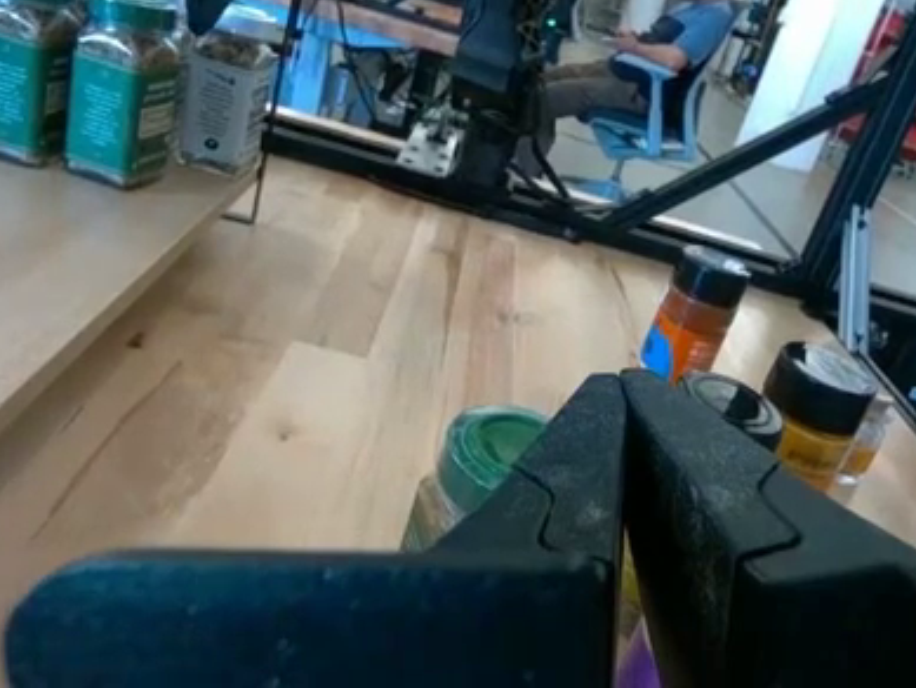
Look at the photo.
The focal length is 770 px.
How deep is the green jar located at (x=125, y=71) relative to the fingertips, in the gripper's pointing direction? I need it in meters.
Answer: roughly 0.330 m
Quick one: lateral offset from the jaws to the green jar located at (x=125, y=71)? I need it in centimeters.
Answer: left: 24.0 cm
